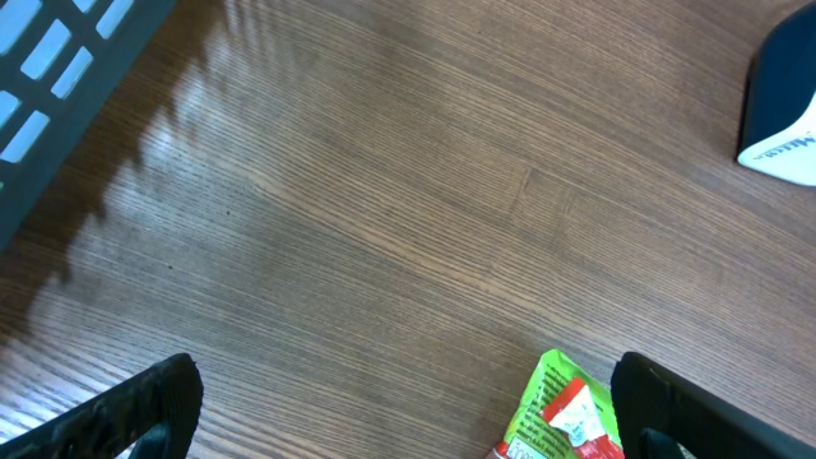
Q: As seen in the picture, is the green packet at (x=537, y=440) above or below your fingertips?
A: below
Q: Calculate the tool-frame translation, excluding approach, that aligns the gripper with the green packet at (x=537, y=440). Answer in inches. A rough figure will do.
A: right by 3 in / down by 6 in
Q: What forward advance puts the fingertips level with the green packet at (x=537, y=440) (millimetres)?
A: 95 mm
